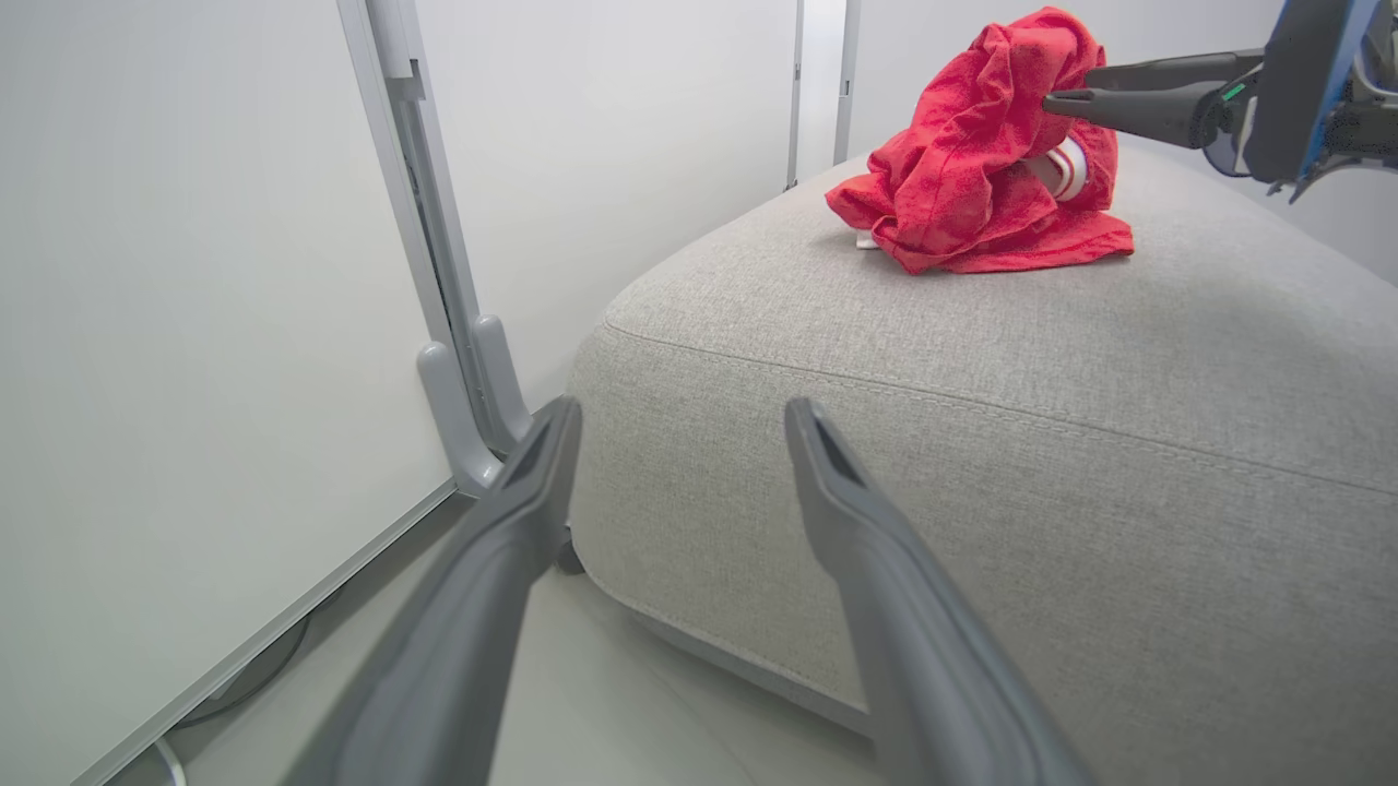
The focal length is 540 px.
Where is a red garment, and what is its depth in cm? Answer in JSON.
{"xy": [972, 164], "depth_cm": 29.6}
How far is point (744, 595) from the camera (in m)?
0.34
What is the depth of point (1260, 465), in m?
0.21
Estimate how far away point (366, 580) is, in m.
0.59
